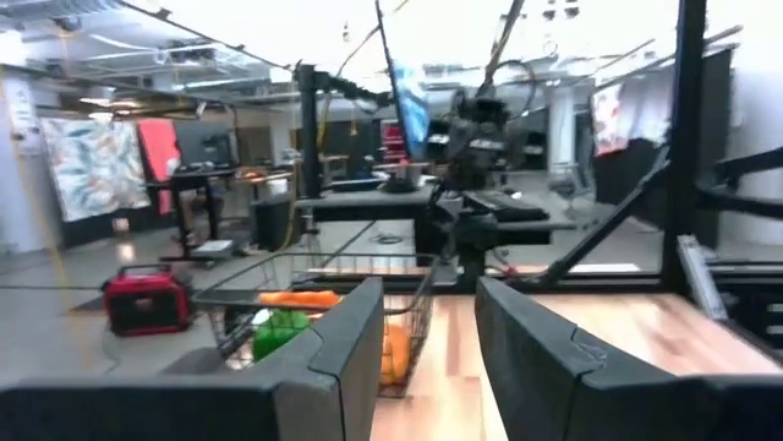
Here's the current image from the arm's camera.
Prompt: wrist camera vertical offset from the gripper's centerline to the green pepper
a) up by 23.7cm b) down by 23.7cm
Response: b

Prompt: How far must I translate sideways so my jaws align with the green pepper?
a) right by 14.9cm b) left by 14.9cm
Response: b

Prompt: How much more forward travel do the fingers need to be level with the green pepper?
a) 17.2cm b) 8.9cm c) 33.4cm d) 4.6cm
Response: c

